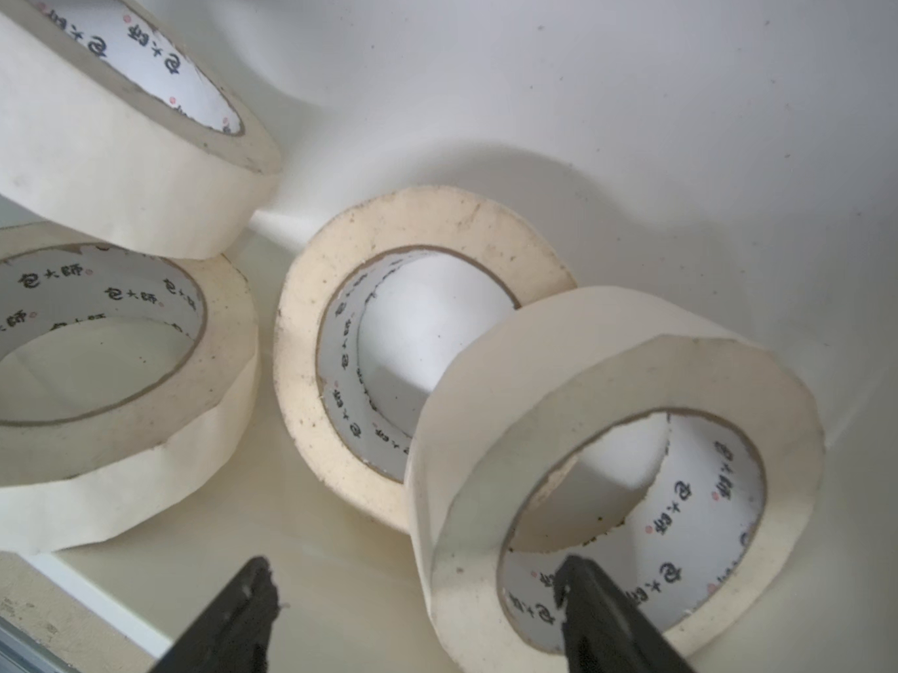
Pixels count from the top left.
Q1. Which border of the frame, left or right, lies nearest the art tape roll @ (600,358)?
(1) right
(2) left
A1. 1

Q2. Suppose an object were set at the exact midpoint of the cream masking-tape roll @ (1,52) and the art tape roll @ (600,358). Would it show up right of the cream masking-tape roll @ (1,52) in the image?
(1) yes
(2) no
A2. 1

